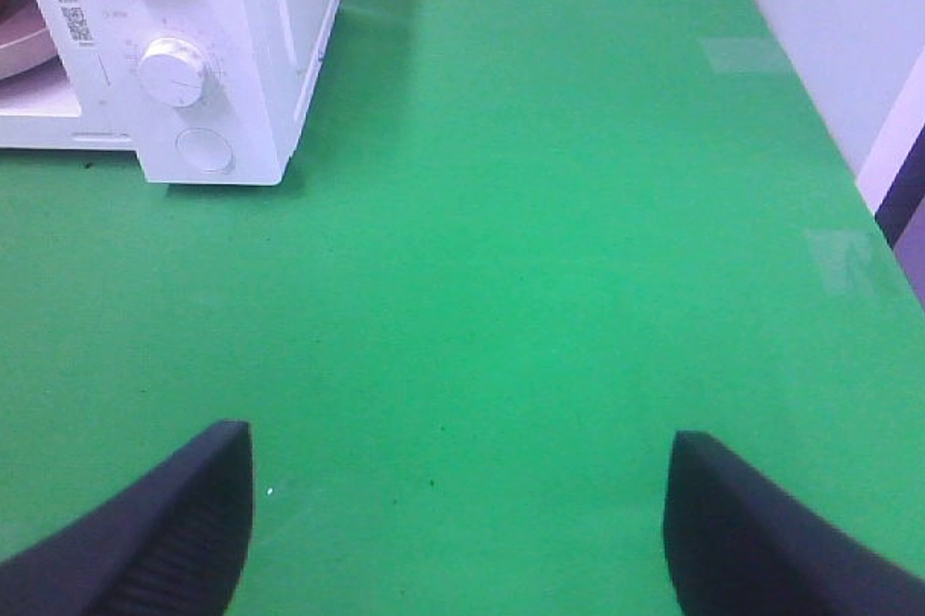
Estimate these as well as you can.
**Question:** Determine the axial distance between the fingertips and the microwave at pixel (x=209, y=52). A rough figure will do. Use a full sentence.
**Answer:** Along the gripper's pointing direction, the microwave at pixel (x=209, y=52) lies ahead of the fingertips by 0.37 metres.

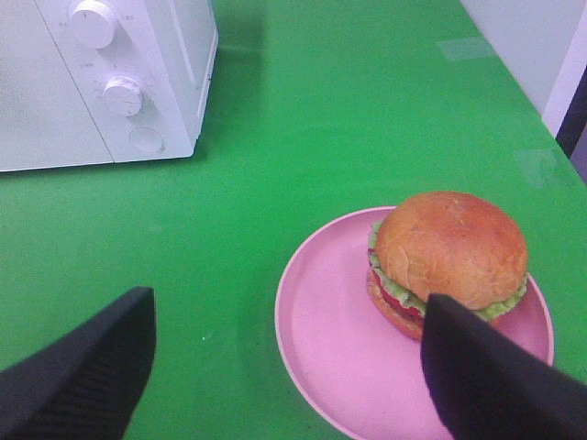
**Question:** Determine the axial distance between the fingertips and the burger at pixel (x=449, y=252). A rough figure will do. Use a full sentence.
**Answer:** Along the gripper's pointing direction, the burger at pixel (x=449, y=252) lies ahead of the fingertips by 0.17 metres.

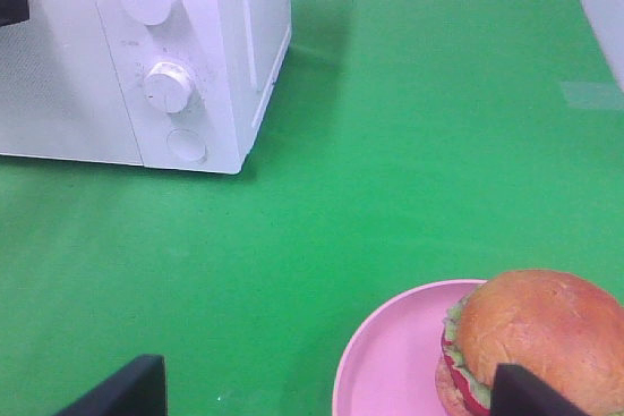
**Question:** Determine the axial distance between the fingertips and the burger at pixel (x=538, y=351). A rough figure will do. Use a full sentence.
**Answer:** Along the gripper's pointing direction, the burger at pixel (x=538, y=351) lies ahead of the fingertips by 0.18 metres.

